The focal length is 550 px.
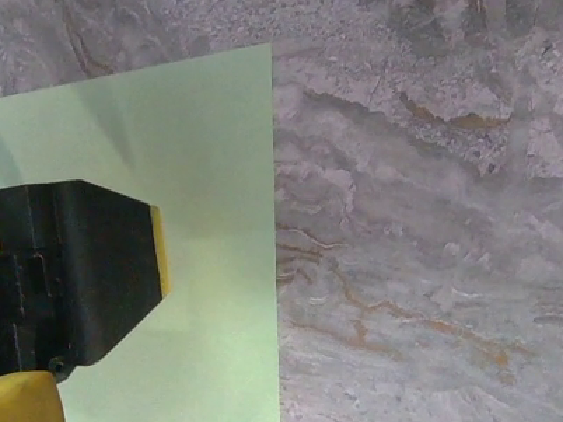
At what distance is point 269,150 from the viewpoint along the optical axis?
229 millimetres

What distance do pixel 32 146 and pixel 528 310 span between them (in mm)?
268

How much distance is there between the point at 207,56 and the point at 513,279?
0.522 feet

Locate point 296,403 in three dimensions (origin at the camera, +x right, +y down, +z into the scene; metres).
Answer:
(0.006, 0.077, 0.224)

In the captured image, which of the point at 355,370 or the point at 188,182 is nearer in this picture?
the point at 355,370

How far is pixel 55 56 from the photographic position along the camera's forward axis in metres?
0.303

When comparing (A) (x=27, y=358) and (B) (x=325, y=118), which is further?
(B) (x=325, y=118)

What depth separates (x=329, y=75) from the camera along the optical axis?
0.214 meters

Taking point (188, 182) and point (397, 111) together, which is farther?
point (188, 182)

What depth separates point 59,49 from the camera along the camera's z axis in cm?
30.1

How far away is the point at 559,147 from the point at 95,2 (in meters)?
0.236

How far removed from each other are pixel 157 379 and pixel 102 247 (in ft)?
0.336

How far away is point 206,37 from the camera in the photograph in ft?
0.809

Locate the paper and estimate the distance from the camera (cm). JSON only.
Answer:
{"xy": [196, 175], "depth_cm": 25.0}

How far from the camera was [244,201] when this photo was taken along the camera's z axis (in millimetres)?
236

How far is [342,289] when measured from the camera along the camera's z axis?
0.212 meters

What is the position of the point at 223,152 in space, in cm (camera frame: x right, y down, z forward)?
(-2.5, -2.6, 24.2)

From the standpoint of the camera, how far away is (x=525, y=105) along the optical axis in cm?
17.5
